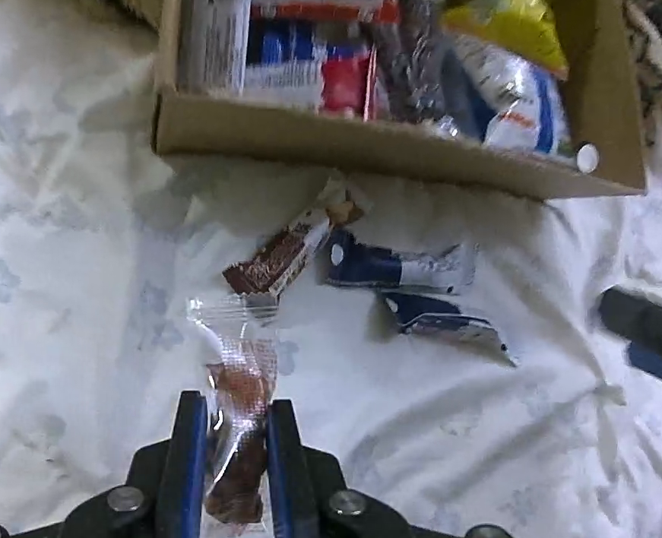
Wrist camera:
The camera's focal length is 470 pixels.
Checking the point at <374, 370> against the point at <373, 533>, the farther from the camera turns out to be the point at <374, 370>.
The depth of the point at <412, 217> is 26.4 cm.
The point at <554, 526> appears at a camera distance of 23.9 cm.
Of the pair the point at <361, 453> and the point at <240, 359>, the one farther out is the point at <361, 453>.
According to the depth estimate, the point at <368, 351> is 23.0 cm from the camera.
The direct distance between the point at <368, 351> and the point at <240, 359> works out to 12.1 cm.
